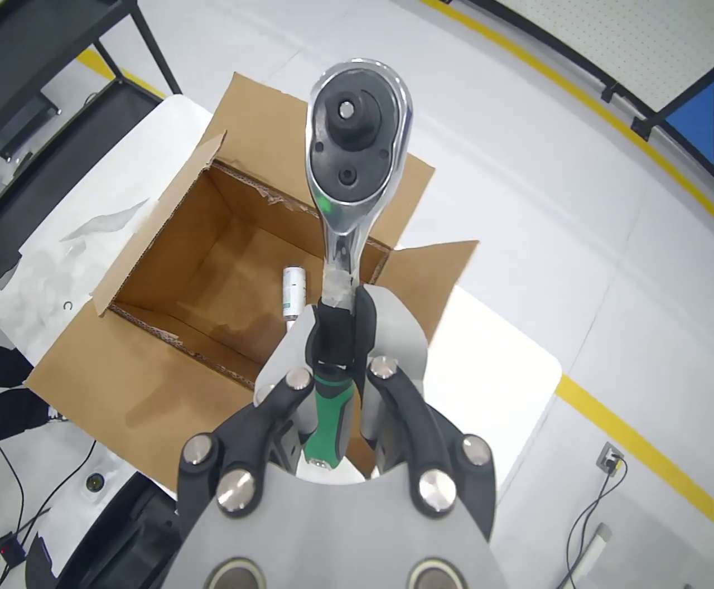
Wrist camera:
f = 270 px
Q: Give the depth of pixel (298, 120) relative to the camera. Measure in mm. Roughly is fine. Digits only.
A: 351
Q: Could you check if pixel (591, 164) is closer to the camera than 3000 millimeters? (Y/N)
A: Y.
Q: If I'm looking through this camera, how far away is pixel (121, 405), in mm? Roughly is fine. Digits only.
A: 281
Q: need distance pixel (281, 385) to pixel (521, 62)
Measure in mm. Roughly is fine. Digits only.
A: 2263
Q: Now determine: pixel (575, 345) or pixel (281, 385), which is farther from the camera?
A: pixel (575, 345)
